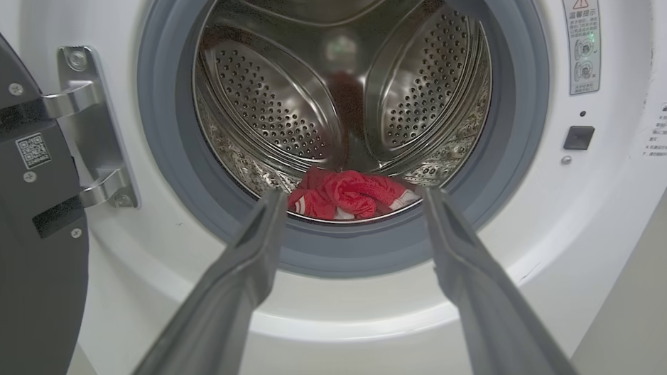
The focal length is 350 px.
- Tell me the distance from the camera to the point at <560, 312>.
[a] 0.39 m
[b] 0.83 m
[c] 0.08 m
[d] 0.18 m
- [a] 0.39 m
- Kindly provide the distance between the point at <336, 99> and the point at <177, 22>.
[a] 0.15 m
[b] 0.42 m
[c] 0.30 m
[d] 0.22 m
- [b] 0.42 m
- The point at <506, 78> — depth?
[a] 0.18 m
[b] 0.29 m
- [b] 0.29 m
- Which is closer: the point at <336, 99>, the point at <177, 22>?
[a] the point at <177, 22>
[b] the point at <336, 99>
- [a] the point at <177, 22>
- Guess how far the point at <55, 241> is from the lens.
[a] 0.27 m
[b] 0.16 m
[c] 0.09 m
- [a] 0.27 m
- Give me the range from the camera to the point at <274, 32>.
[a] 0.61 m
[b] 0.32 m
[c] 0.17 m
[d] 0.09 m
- [a] 0.61 m
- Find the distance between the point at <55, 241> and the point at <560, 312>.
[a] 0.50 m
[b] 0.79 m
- [a] 0.50 m
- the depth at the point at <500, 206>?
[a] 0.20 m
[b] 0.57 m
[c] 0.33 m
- [c] 0.33 m
